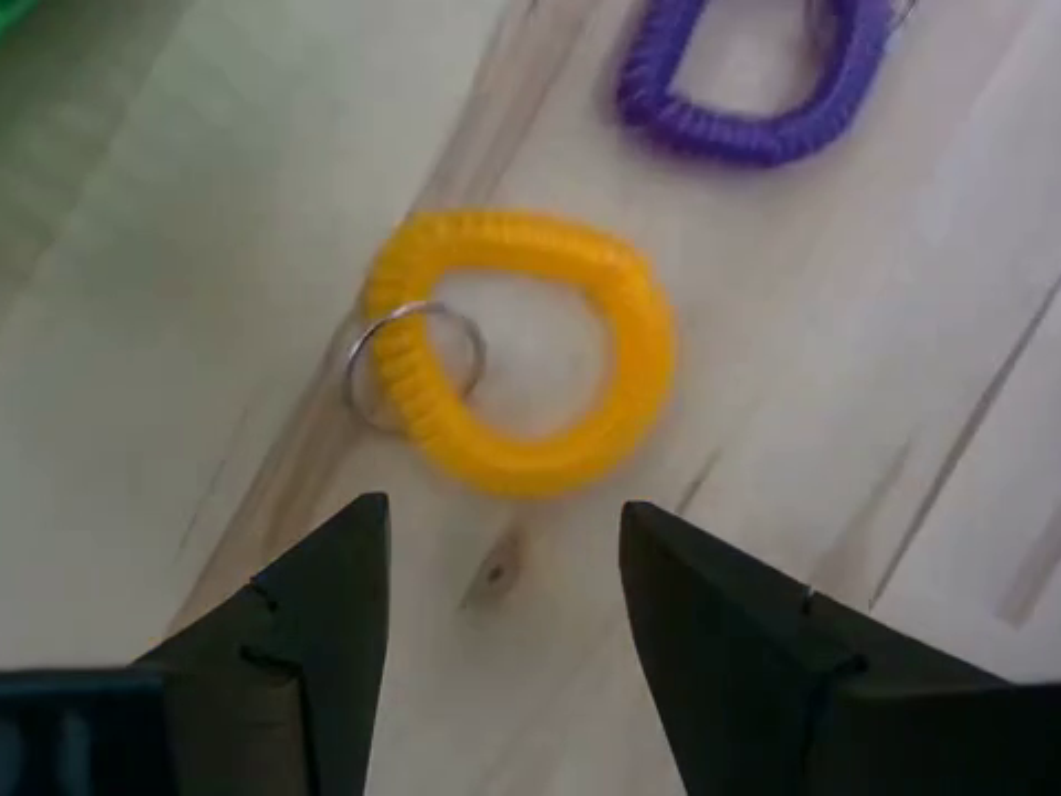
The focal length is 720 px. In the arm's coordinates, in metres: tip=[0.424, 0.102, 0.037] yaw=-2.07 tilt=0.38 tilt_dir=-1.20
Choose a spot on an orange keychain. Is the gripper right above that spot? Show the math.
Orange keychain: at (516, 348)
Spot straight below the gripper: (476, 502)
Gap right in the image: about 0.007 m
Gap up in the image: about 0.028 m
Image right, in the arm's axes = (cos(yaw), sin(yaw)) = (cos(-2.07), sin(-2.07)) = (-0.479, -0.878)
Image up, in the arm's axes = (-sin(yaw), cos(yaw)) = (0.878, -0.479)
Move = gap right * image right + gap up * image up = 0.007 * (-0.479, -0.878) + 0.028 * (0.878, -0.479) = (0.021, -0.020) m
New position = tip + move = (0.424, 0.102) + (0.021, -0.020) = (0.445, 0.082) m
Length of the move = sqrt(0.021^2 + (-0.020)^2) = 0.029 m
Lined up (within 0.02 m)? 0.029 >= 0.02, so no
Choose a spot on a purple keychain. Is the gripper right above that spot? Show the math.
Purple keychain: at (754, 91)
Spot straight below the gripper: (476, 502)
Gap right in the image: about 0.050 m
Gap up in the image: about 0.075 m
Image right, in the arm's axes = (cos(yaw), sin(yaw)) = (cos(-2.07), sin(-2.07)) = (-0.479, -0.878)
Image up, in the arm's axes = (-sin(yaw), cos(yaw)) = (0.878, -0.479)
Move = gap right * image right + gap up * image up = 0.050 * (-0.479, -0.878) + 0.075 * (0.878, -0.479) = (0.042, -0.080) m
New position = tip + move = (0.424, 0.102) + (0.042, -0.080) = (0.466, 0.022) m
Length of the move = sqrt(0.042^2 + (-0.080)^2) = 0.090 m
Lined up (within 0.02 m)? 0.090 >= 0.02, so no
